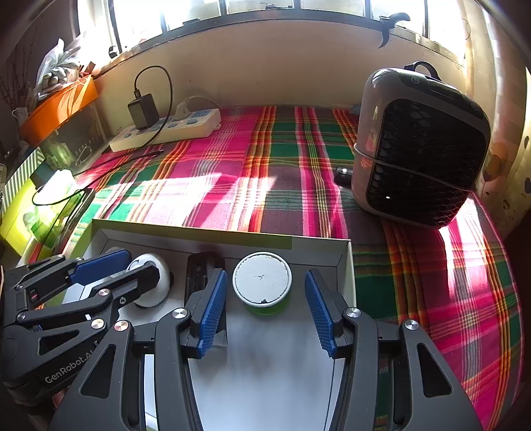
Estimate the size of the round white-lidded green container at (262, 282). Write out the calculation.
Physical size ~ 3.4 cm
Opposite edges: (243, 301), (281, 257)
Size in pixels = sqrt((281 - 243)**2 + (301 - 257)**2) = 58 px
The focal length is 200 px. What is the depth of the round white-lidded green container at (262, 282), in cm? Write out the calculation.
Depth = focal length * physical size / size in pixels = 200 * 3.4 / 58 = 11.7 cm
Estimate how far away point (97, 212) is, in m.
0.22
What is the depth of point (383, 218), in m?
0.17
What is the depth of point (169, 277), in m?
0.14
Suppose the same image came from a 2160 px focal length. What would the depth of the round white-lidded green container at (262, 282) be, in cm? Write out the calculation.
Depth = focal length * physical size / size in pixels = 2160 * 3.4 / 58 = 126.6 cm
